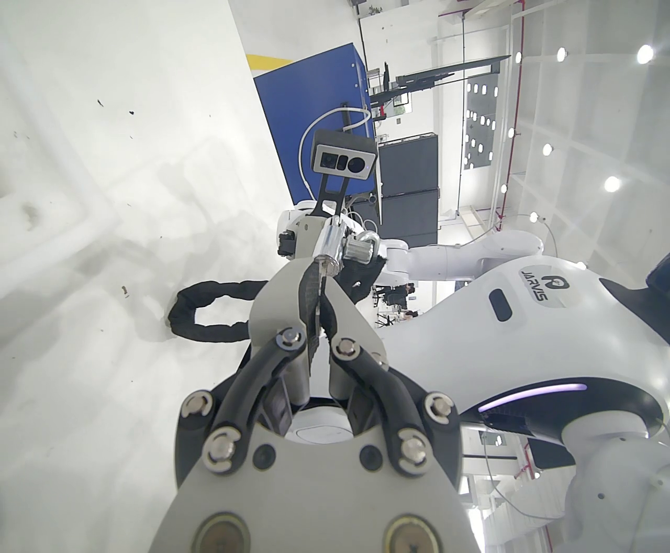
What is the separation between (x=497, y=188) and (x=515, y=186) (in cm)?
41.5

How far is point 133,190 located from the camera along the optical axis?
26.0 cm

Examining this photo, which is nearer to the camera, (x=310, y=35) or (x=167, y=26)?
(x=167, y=26)

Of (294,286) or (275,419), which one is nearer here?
(275,419)

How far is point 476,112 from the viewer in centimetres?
532.7

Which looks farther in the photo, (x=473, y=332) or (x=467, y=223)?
(x=467, y=223)

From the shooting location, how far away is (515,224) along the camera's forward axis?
5.875 metres

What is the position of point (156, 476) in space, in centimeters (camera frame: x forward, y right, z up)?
(24.6, -17.2, -20.5)

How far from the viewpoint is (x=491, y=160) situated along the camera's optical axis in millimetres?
5747

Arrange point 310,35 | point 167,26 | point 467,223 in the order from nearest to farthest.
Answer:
point 167,26
point 310,35
point 467,223

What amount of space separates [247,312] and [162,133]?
0.286 m

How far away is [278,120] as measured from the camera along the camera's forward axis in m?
0.774

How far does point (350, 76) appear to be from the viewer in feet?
2.224

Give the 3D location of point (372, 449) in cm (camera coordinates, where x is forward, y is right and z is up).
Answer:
(6.2, 1.3, -4.3)

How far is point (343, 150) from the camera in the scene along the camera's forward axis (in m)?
0.247

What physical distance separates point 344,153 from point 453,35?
7.638 m

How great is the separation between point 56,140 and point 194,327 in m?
0.197

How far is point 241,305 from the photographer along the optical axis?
42.5 cm

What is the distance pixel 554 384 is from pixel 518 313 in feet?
0.324

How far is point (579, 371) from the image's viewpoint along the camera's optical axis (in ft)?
0.917

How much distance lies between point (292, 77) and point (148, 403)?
86.0 cm

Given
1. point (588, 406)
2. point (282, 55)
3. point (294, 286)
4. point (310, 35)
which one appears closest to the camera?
point (294, 286)

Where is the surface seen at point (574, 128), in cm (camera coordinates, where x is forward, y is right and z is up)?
(374.7, 419.9, 251.5)
